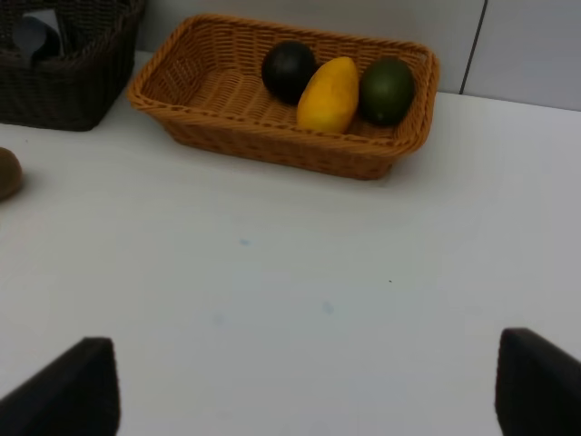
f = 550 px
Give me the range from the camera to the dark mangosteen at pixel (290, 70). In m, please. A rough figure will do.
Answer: 0.60 meters.
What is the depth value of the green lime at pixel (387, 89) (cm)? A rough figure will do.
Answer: 57 centimeters.
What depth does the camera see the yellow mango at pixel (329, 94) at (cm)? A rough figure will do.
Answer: 55 centimeters.
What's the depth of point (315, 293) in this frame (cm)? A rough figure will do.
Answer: 46 centimeters.
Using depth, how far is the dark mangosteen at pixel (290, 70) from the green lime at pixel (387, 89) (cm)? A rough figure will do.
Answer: 11 centimeters.
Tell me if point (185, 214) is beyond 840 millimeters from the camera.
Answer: No.
